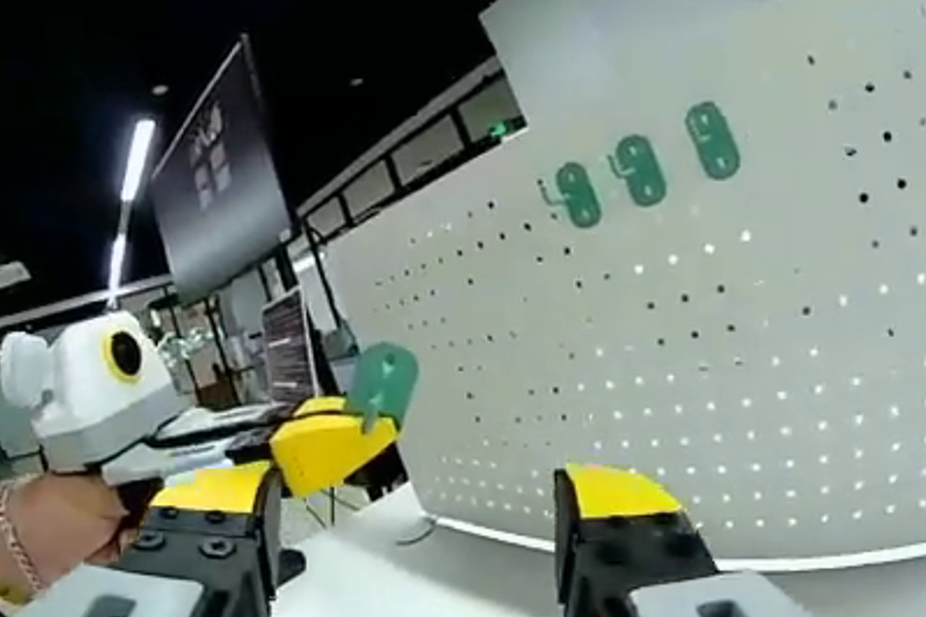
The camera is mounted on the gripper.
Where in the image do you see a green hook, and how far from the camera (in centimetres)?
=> (386, 381), 18.6 cm
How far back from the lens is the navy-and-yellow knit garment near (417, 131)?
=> I can't spot any navy-and-yellow knit garment.
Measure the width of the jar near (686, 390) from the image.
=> I don't see any jar in this image.
